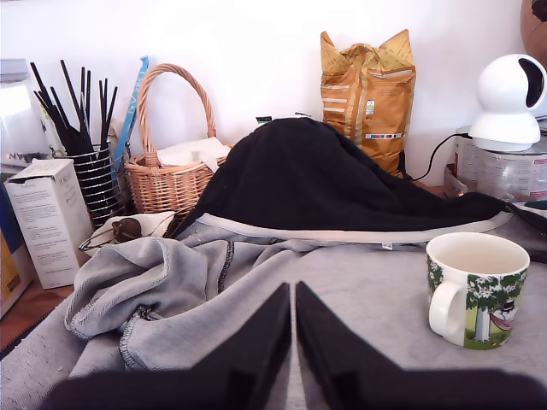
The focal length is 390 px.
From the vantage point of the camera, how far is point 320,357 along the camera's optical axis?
8.4cm

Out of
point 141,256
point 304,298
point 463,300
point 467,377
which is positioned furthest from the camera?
point 141,256

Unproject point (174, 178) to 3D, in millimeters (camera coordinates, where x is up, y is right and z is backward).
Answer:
(40, -165, -630)

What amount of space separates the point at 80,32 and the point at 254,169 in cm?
44.8

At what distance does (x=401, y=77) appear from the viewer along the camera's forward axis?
605 millimetres

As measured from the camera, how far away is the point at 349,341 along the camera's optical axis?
90 millimetres

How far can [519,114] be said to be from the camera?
19.65 inches

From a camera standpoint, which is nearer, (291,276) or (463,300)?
(463,300)

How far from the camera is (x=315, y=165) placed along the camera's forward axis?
0.552 metres

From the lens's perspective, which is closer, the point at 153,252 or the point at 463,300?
the point at 463,300

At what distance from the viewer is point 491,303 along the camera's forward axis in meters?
0.306

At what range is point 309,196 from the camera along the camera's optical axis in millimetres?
545

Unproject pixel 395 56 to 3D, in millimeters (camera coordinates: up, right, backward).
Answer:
(227, 183, -600)

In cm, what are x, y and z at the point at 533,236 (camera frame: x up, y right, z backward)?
(-3.9, 30.8, -46.5)

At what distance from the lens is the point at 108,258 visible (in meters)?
0.440

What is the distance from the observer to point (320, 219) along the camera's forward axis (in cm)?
54.2

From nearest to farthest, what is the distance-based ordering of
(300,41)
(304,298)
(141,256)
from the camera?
(304,298) < (141,256) < (300,41)

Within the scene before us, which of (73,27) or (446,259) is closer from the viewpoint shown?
(446,259)

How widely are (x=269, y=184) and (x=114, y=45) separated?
425mm

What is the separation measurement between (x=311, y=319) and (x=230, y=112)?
69.8cm

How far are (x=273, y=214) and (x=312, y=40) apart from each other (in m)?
0.352

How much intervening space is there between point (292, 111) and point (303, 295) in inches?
26.09
